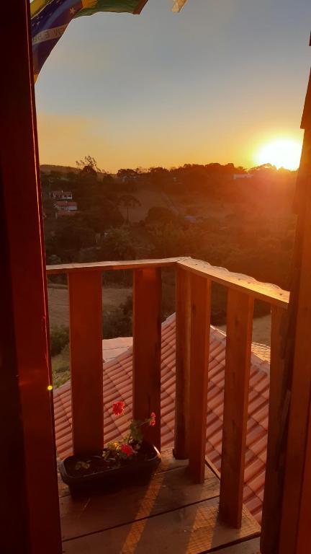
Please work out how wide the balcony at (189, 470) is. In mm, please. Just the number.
1221
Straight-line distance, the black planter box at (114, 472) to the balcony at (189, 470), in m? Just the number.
0.360
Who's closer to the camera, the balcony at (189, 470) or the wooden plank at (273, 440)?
wooden plank
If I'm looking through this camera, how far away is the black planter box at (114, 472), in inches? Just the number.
90.8
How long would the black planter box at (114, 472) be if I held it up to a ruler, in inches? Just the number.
16.5
